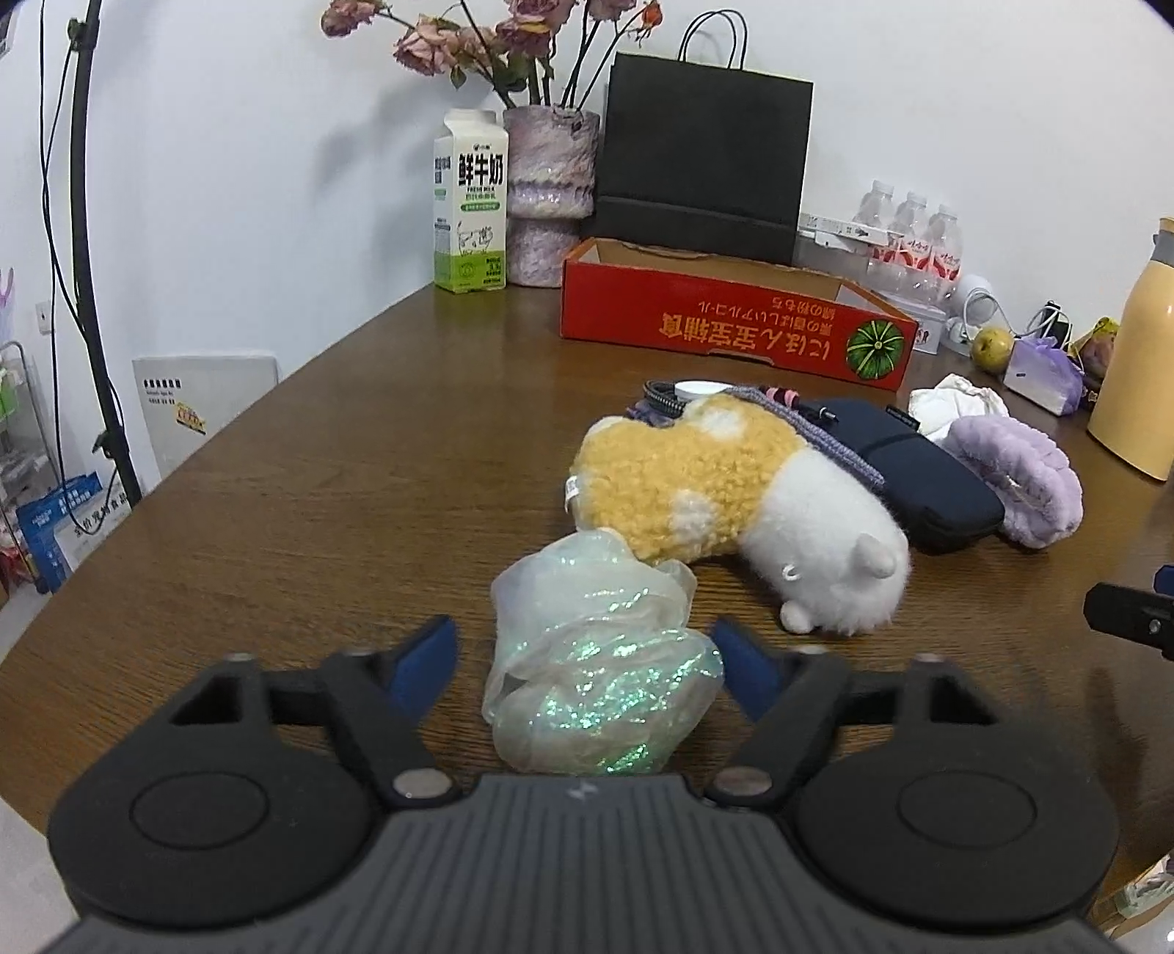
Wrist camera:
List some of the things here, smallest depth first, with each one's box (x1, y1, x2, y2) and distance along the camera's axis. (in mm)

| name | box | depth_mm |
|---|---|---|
| yellow white plush toy | [572, 394, 910, 635] | 195 |
| purple fluffy scrunchie | [940, 416, 1083, 549] | 222 |
| red cardboard box | [561, 238, 918, 390] | 443 |
| milk carton | [434, 109, 508, 293] | 545 |
| marbled flower vase | [504, 106, 600, 288] | 568 |
| black paper bag | [586, 54, 813, 264] | 573 |
| yellow round fruit | [970, 327, 1015, 376] | 584 |
| plastic water bottle | [930, 205, 963, 298] | 636 |
| plastic water bottle | [853, 181, 894, 228] | 646 |
| plastic water bottle | [899, 193, 939, 304] | 667 |

